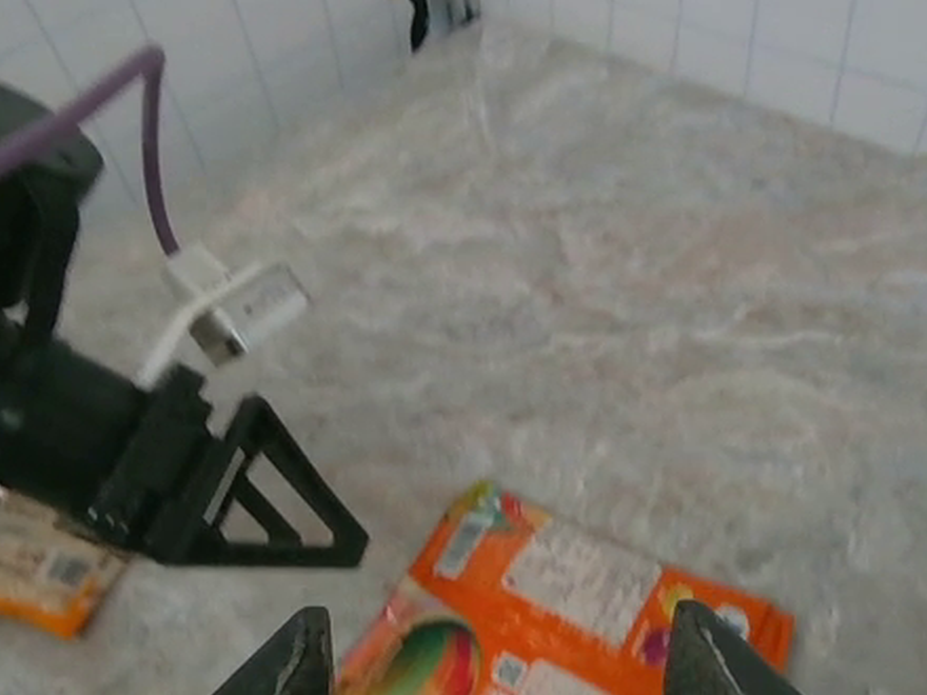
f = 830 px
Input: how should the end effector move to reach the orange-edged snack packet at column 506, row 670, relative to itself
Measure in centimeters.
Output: 0.5 cm right / 19.9 cm down / 17.9 cm forward
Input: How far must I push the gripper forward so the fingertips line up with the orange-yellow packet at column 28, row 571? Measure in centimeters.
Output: 24.8 cm
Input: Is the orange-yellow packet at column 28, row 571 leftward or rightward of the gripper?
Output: Left
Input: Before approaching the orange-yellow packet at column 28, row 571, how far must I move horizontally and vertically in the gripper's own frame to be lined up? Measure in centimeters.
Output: 23.5 cm left / 21.0 cm down
